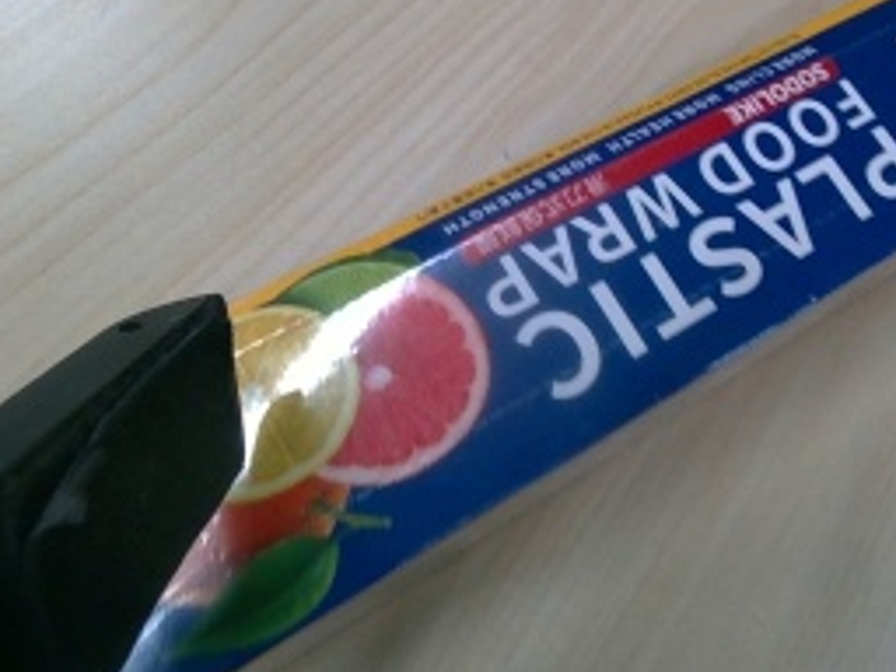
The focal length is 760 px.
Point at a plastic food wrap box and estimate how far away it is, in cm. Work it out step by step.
Pixel: (456, 351)
Edge pixels: (562, 143), (704, 368)
Span in pixels = sqrt((704 - 562)^2 + (368 - 143)^2) = 266 px
Actual span ≈ 4.9 cm
Distance from the camera = focal length * actual span / span in pixels = 760 * 4.9 / 266 = 14.0 cm
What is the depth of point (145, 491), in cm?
7.1
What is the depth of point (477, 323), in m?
0.131
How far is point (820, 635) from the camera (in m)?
0.156
